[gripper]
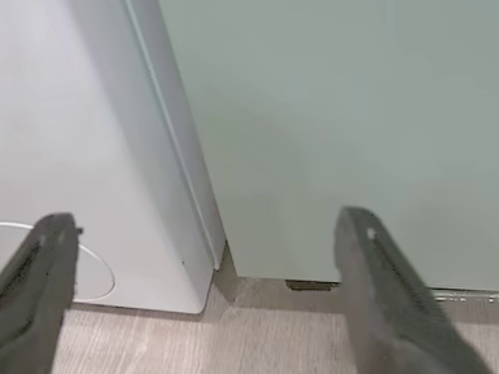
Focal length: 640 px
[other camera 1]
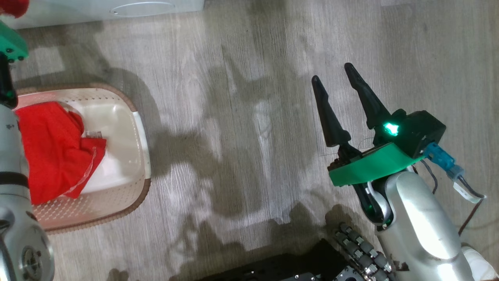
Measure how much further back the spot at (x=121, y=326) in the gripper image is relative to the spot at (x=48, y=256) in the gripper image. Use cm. by 43.1 centimetres
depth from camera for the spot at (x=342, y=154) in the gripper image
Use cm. Estimated at 32.0 centimetres.
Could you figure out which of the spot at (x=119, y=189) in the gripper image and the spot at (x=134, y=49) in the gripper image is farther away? The spot at (x=119, y=189) in the gripper image.
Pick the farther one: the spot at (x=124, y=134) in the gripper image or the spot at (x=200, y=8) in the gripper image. That would be the spot at (x=124, y=134) in the gripper image.
